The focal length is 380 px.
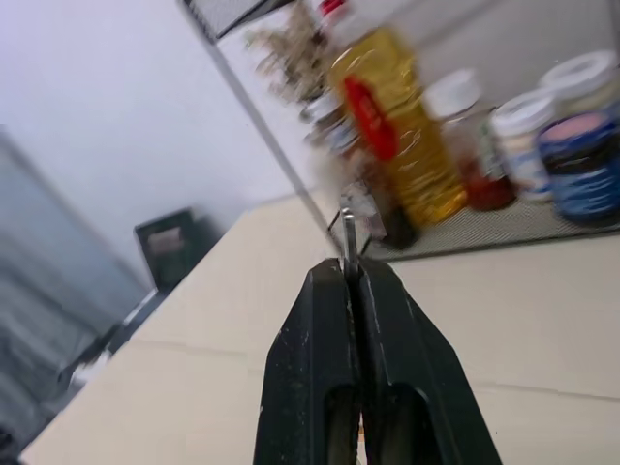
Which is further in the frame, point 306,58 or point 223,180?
point 223,180

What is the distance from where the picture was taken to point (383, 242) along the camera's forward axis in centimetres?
46.0

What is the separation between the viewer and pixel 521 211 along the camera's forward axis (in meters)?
0.390

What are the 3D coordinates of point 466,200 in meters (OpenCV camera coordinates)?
(0.187, -0.039, 0.439)

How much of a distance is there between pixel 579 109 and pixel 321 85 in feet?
0.846

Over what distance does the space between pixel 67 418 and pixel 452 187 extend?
631 mm

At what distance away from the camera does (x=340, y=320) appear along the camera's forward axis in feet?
0.223

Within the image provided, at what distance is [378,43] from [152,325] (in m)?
0.568

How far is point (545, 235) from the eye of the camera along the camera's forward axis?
346 mm

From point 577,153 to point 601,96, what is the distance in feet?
0.279

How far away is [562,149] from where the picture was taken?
0.302m

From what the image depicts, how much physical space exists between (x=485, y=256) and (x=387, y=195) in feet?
0.384

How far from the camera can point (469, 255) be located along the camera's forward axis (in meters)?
0.383

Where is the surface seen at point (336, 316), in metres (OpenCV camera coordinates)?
(0.006, 0.015, 0.069)

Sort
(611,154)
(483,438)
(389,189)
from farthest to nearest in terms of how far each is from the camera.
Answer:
(389,189), (611,154), (483,438)

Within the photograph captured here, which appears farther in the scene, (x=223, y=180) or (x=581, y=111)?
(x=223, y=180)

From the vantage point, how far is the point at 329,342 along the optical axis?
64 millimetres

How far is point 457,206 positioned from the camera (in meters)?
0.444

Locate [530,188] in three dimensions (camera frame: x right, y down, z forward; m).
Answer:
(0.225, -0.045, 0.377)

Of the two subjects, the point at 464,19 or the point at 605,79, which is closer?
the point at 605,79

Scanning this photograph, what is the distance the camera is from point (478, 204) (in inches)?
16.63

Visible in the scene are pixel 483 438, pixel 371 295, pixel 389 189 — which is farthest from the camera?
pixel 389 189

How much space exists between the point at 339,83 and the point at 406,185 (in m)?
0.134
